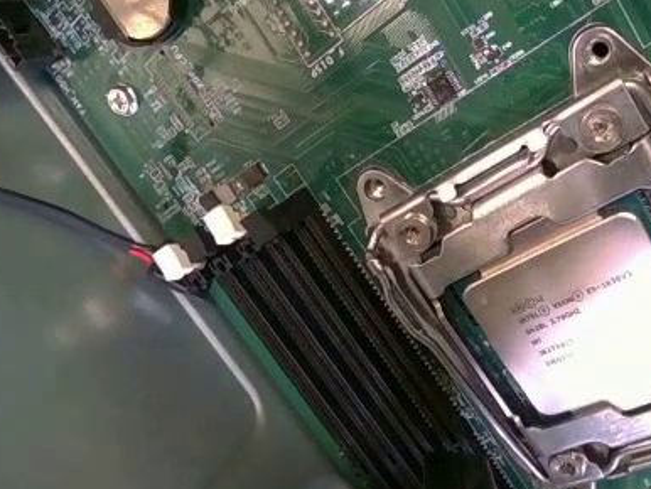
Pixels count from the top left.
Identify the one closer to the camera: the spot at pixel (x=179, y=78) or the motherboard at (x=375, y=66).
Going with the motherboard at (x=375, y=66).
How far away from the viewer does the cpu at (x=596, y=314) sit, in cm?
The depth is 13.6 cm.
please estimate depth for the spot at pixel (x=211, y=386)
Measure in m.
It's about 0.182 m away.
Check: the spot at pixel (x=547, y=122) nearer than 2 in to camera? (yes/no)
No
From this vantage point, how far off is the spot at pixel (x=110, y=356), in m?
Close to 0.165 m.
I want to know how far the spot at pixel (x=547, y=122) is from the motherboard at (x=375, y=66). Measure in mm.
I'd say 40 mm.
